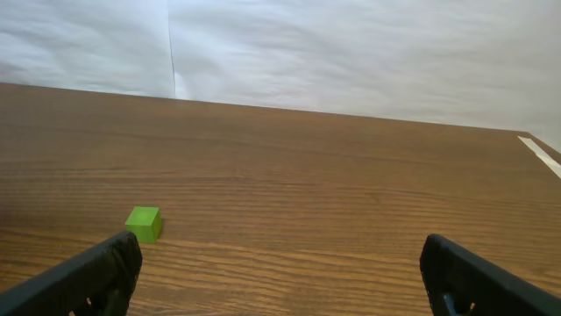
Question: Report the distance the green cube lies ahead of the fingertips along the gripper's heading.
Answer: 6.1 in

